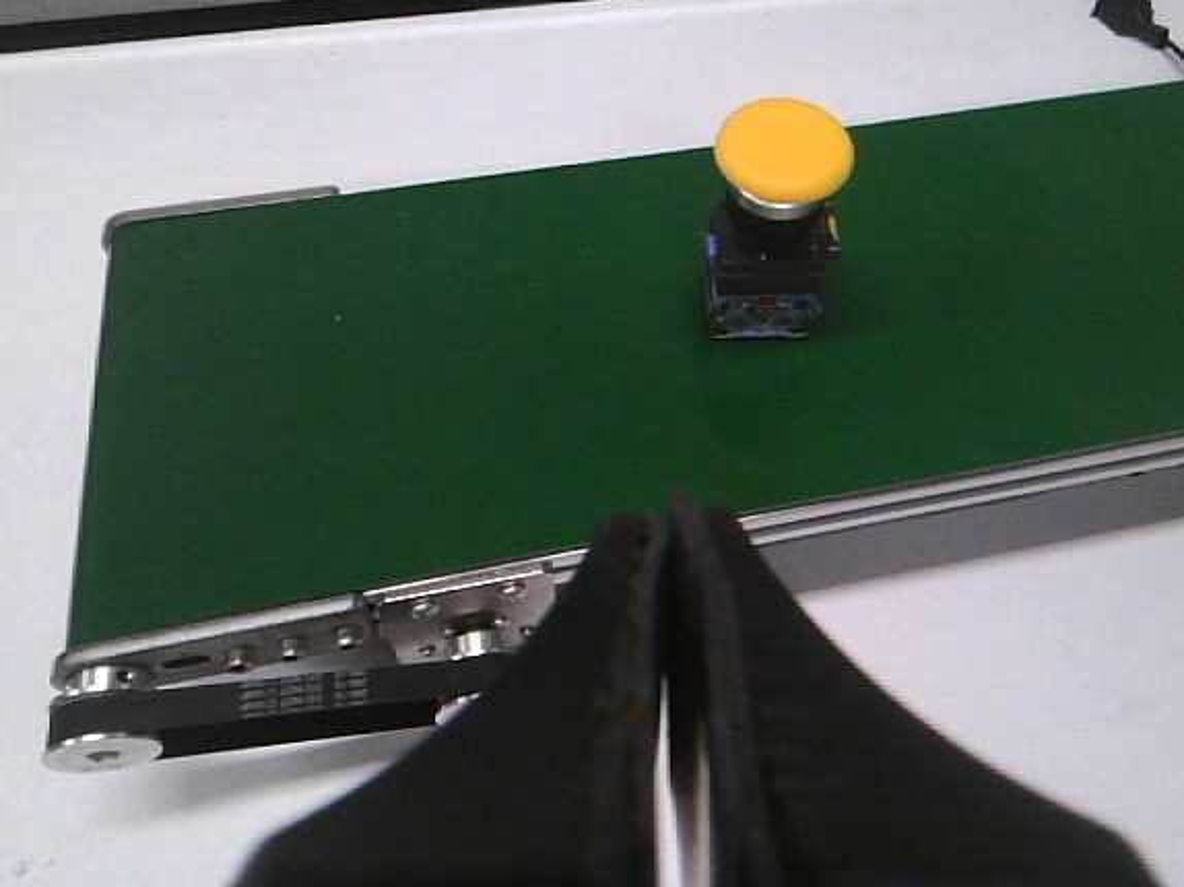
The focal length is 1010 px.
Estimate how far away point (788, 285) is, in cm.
30.4
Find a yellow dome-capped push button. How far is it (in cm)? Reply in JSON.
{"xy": [780, 149], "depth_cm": 26.6}
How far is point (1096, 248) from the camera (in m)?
0.355
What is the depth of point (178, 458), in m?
0.299
